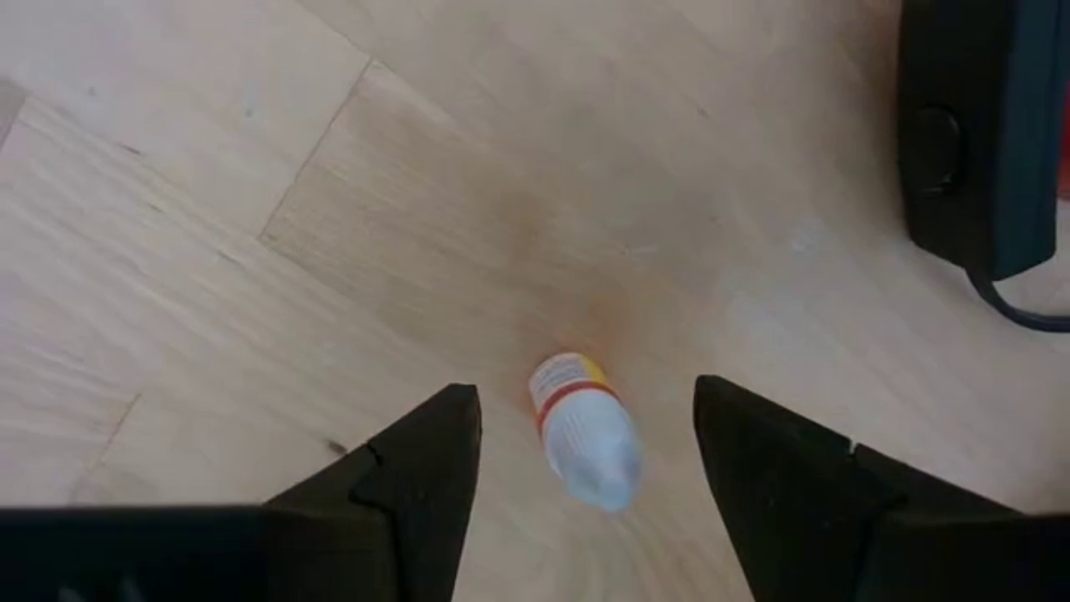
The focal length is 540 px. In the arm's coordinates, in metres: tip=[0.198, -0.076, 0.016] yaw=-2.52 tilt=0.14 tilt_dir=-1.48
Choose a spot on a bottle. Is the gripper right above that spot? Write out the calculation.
Bottle: pixel (585, 420)
Where the gripper would land: (586, 387)
Gap right in the picture ≈ -0.001 m
Gap up in the picture ≈ -0.004 m
Picture right, in the arm's axes = (cos(yaw), sin(yaw)) = (cos(-2.52), sin(-2.52)) = (-0.813, -0.582)
Picture up, in the arm's axes = (-sin(yaw), cos(yaw)) = (0.582, -0.813)
Move = gap right * picture right + gap up * picture up = -0.001 * (-0.813, -0.582) + (-0.004) * (0.582, -0.813) = (-0.002, 0.004) m
New position = tip + move = (0.198, -0.076) + (-0.002, 0.004) = (0.196, -0.072) m
Length of the move = sqrt((-0.002)^2 + 0.004^2) = 0.004 m
Lined up (within 0.02 m)? 0.004 < 0.02, so yes
